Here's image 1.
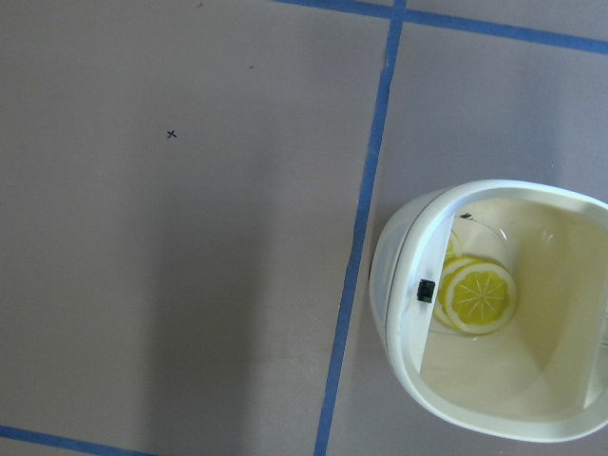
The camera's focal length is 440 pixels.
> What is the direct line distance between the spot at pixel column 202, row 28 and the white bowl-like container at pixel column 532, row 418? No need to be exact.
Approx. 36 centimeters.
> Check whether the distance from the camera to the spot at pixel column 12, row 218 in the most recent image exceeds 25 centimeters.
Yes.
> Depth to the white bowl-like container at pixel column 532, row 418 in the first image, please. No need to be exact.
Approx. 25 centimeters.
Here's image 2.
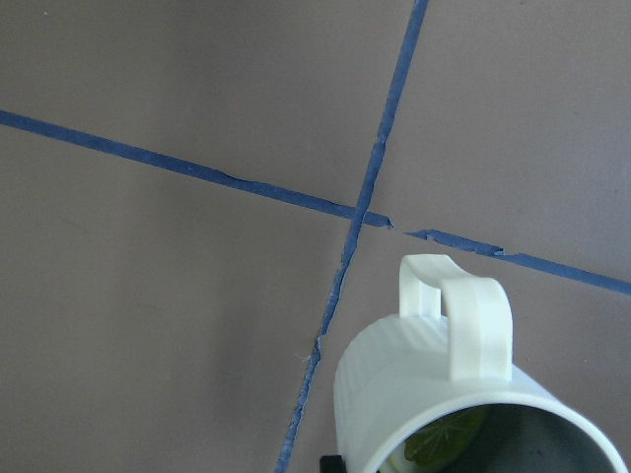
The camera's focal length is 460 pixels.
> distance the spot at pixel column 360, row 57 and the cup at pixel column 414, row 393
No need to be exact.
Approx. 27 centimeters.
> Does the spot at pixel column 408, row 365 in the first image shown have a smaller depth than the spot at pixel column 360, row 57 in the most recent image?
Yes.
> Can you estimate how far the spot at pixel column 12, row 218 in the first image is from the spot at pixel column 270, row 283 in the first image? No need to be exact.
Approx. 22 centimeters.
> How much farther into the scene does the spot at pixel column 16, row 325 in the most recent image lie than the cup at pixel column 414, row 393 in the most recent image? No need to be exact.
Approx. 22 centimeters.
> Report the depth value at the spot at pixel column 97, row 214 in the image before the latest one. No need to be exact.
Approx. 37 centimeters.
